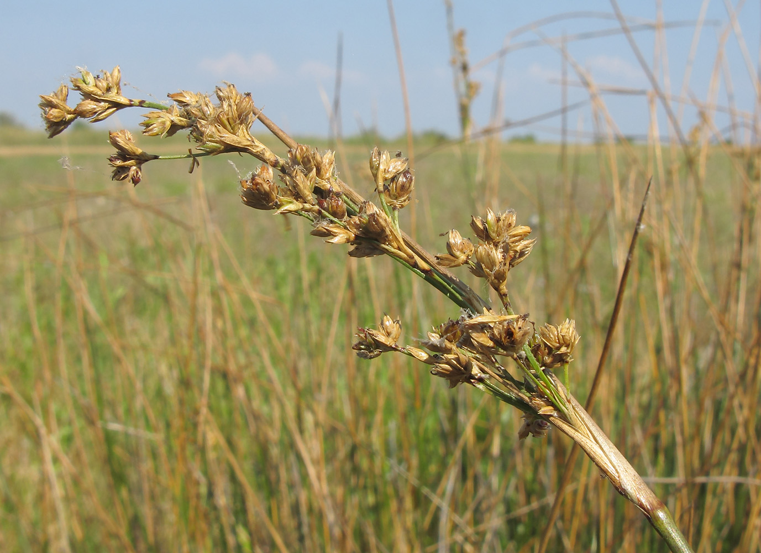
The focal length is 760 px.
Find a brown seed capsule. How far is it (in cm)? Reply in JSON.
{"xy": [556, 343], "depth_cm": 9.2}
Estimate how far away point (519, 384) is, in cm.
9.5
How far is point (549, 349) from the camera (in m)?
0.09
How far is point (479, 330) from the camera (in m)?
0.09
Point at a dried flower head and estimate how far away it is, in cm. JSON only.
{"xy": [100, 94], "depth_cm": 10.0}
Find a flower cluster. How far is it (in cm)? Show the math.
Location: (490, 248)
Opposite edges: (441, 264), (535, 238)
Size in the image = sqrt((535 - 441)**2 + (264 - 238)**2) = 98 px
Real size ~ 1.2 cm
Depth = focal length * real size / size in the image = 760 * 1.2 / 98 = 9.3 cm
